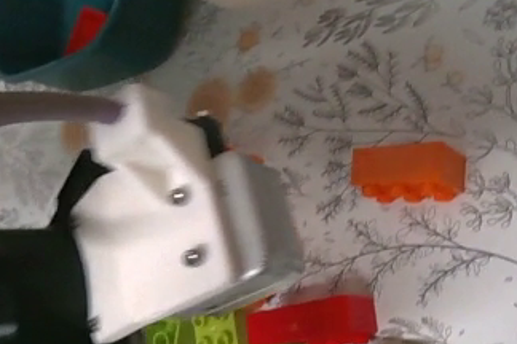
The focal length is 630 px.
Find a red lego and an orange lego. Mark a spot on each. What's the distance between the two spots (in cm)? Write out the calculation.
Red lego: at (332, 322), depth: about 31.1 cm
Orange lego: at (410, 171), depth: about 29.5 cm
Offset across the image: about 8.2 cm
Depth offset = 31.1 - 29.5 = 1.6 cm
Straight-line distance = sqrt(offset across the image^2 + depth offset^2) = sqrt(8.2^2 + 1.6^2) = 8.4 cm
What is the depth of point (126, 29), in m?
0.408
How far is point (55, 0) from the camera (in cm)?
52.1
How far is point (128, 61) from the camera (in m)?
0.435
